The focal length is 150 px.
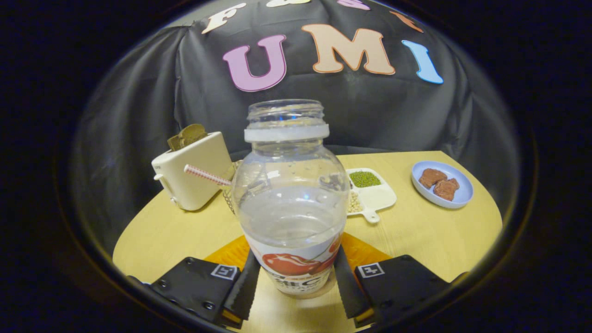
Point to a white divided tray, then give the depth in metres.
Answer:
(372, 194), 0.280 metres

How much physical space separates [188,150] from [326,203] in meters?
0.346

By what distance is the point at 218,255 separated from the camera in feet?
0.276

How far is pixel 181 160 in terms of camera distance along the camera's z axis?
259 millimetres

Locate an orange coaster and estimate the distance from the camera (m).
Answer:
[365, 255], 0.086 m

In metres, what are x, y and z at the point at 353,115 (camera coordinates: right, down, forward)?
(0.209, -0.254, 0.525)

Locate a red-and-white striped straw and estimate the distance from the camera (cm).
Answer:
[206,175], 20.1 cm

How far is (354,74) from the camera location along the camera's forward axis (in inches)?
16.67

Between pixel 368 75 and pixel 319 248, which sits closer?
pixel 319 248

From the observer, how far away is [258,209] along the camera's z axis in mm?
70

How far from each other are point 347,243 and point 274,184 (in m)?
0.088

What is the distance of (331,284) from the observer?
0.435ft

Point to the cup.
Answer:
(230, 196)

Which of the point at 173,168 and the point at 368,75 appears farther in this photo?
the point at 368,75

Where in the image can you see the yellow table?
[439,236]

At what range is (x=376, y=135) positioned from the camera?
0.547 meters

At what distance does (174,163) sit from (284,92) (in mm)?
483

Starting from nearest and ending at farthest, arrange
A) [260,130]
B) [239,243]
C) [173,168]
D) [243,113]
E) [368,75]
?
[260,130]
[239,243]
[173,168]
[368,75]
[243,113]

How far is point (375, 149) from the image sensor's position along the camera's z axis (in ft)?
1.915

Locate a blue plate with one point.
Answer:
[441, 185]

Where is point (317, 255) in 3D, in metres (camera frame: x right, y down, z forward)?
(0.010, 0.052, 0.071)

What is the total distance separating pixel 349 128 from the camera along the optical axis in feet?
1.835

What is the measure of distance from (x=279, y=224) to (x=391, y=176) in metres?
0.378
